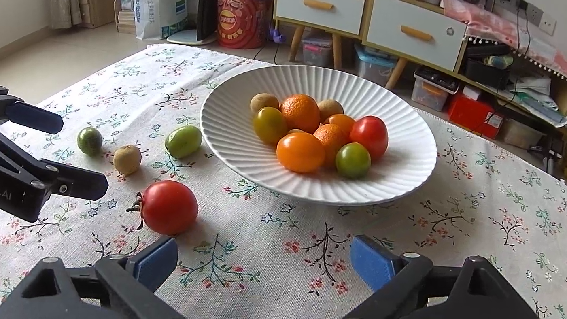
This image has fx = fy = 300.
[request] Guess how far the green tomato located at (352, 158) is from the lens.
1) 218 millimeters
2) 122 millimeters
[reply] 1) 218 millimeters
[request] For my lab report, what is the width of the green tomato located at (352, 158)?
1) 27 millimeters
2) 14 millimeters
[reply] 1) 27 millimeters
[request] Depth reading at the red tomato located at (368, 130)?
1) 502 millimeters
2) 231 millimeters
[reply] 2) 231 millimeters
